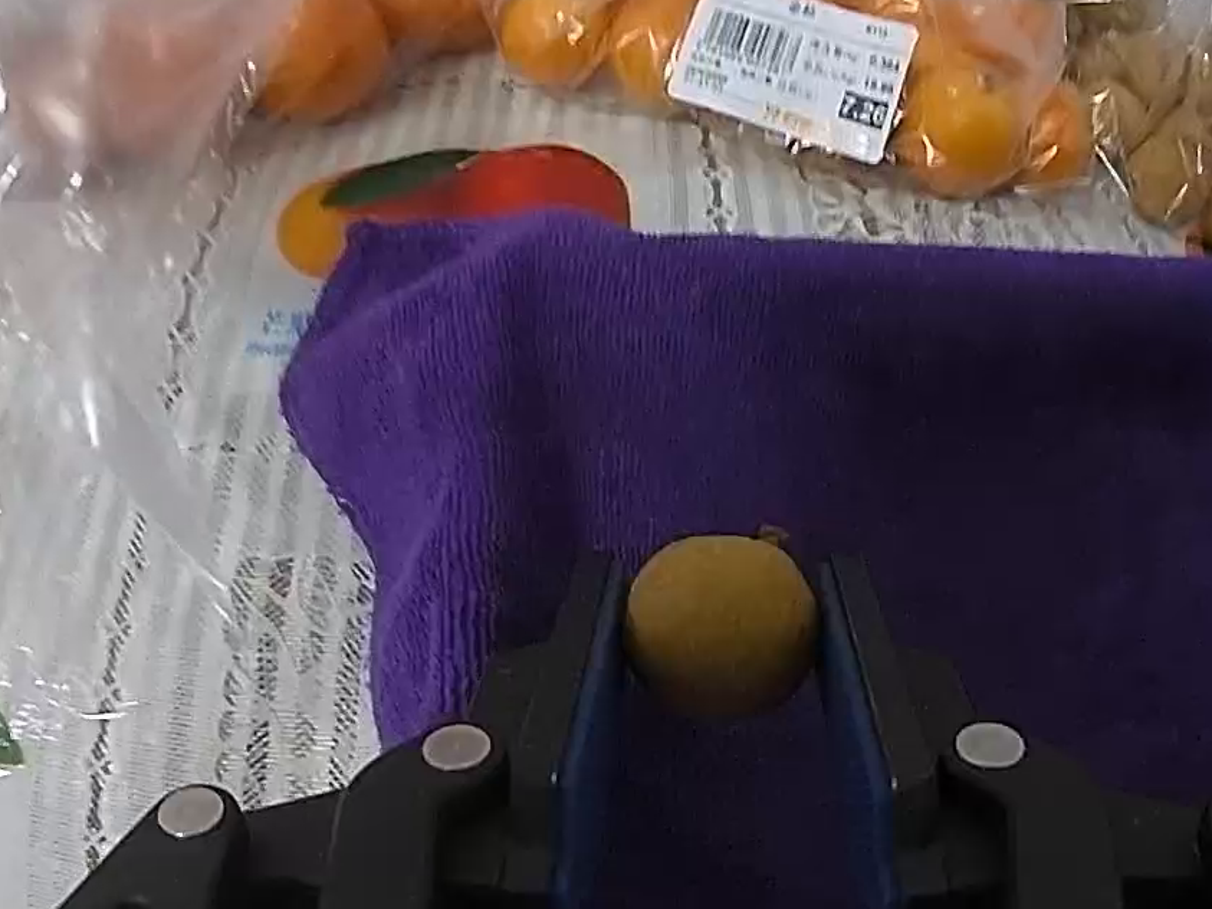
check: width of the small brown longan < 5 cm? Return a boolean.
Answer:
true
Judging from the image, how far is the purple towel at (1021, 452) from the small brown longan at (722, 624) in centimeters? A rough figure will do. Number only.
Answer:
10
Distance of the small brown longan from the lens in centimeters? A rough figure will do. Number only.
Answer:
10
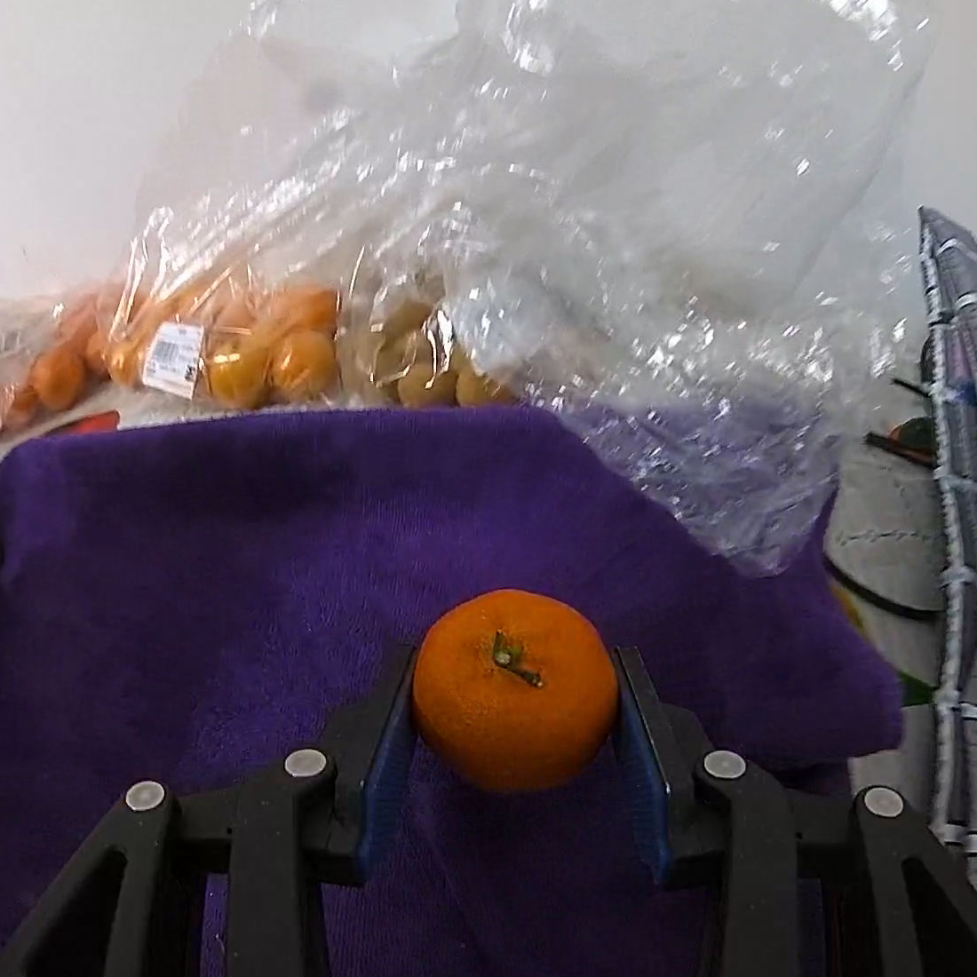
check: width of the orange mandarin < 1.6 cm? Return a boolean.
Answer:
false
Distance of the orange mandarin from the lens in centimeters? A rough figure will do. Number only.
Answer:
10
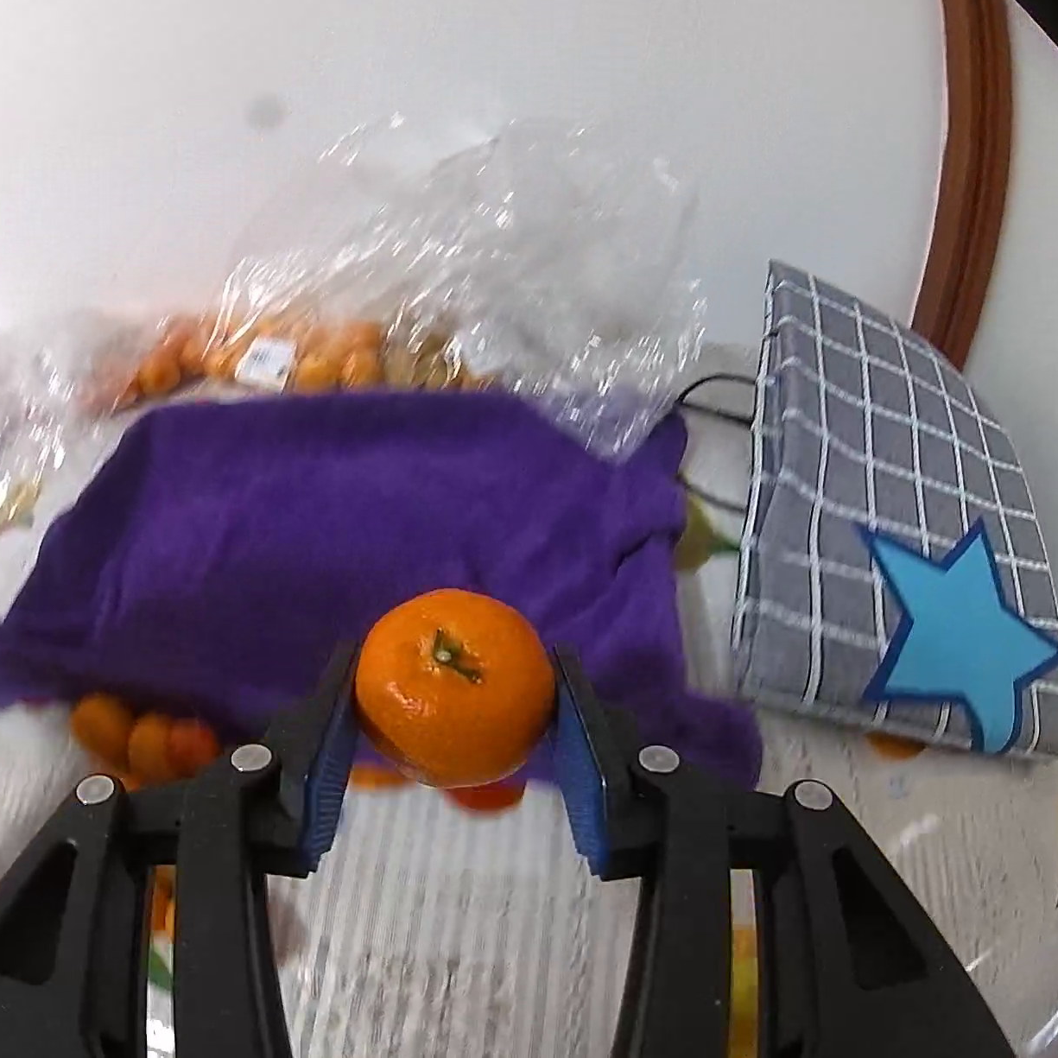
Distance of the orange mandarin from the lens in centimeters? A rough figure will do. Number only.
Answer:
10
